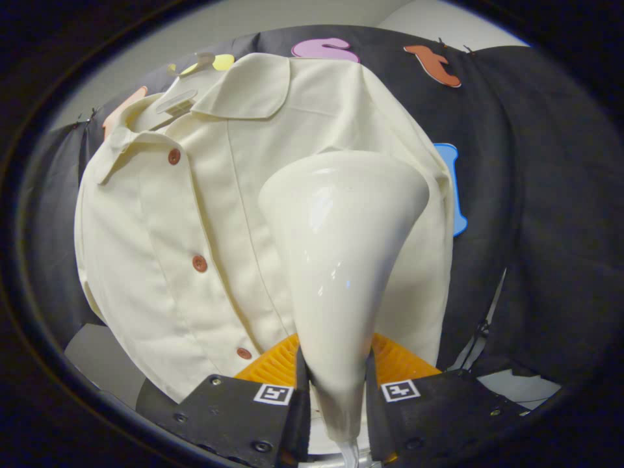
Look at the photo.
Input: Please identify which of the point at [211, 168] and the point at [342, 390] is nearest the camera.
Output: the point at [342, 390]
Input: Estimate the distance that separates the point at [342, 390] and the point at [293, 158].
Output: 179 millimetres
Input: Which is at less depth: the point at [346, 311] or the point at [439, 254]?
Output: the point at [346, 311]
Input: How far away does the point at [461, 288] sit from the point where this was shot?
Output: 505 millimetres
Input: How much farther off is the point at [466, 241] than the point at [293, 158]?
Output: 349 millimetres
